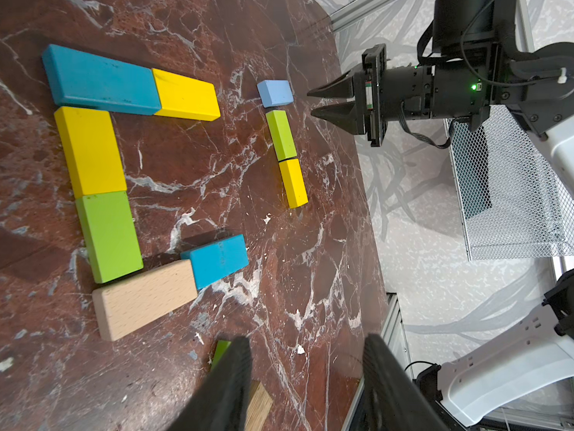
### The yellow block at column 186, row 94: offset from the fingertips, in the hand frame?
left: 0.104m, then up: 0.063m, then forward: 0.177m

### am I lined up on the plain wooden block at column 130, row 302 to within 0.05m
no

### How much does the wrist need to advance for the fingertips to be even with the green block at column 104, row 210?
roughly 0.078m

### Depth to the plain wooden block at column 130, row 302, please.
roughly 0.162m

### how much left or right till im lined up with the green block at column 104, row 210
left: 0.125m

